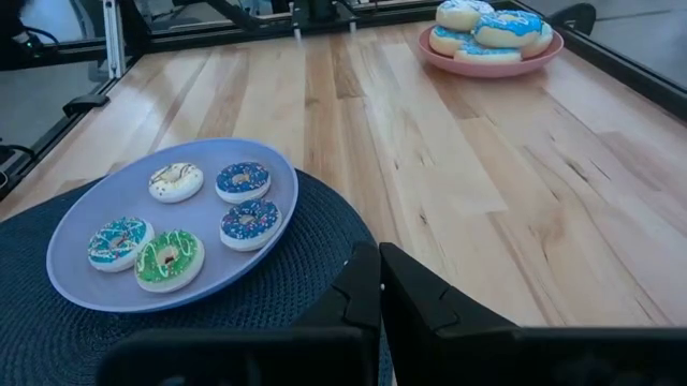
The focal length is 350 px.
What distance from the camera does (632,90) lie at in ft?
1.358

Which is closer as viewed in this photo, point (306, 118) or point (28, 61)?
point (306, 118)

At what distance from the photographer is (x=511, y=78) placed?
1.524 feet

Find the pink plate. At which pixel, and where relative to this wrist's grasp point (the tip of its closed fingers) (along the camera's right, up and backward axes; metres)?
(491, 71), offset (0.179, 0.177, -0.336)

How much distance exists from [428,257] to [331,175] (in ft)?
0.431

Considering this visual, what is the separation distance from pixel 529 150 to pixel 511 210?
0.094 meters

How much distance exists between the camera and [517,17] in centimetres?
44.7

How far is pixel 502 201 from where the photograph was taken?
0.298 meters

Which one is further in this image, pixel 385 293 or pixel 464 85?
pixel 464 85

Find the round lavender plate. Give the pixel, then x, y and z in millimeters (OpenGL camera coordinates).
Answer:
[102,204], at (-215, -9, -309)

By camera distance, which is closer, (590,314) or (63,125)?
(590,314)

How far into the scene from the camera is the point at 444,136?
1.237 feet

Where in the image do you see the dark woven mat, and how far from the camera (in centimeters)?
(312, 257), 26.4 centimeters

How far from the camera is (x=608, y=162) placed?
0.324m

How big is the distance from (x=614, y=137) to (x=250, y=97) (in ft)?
1.436

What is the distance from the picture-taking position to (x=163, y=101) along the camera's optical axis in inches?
19.94

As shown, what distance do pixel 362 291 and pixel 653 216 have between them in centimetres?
31.3

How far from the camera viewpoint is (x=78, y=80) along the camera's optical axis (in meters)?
0.593

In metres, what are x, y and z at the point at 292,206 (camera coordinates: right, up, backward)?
(-0.040, -0.009, -0.276)

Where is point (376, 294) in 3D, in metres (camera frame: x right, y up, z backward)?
(0.007, -0.020, -0.071)
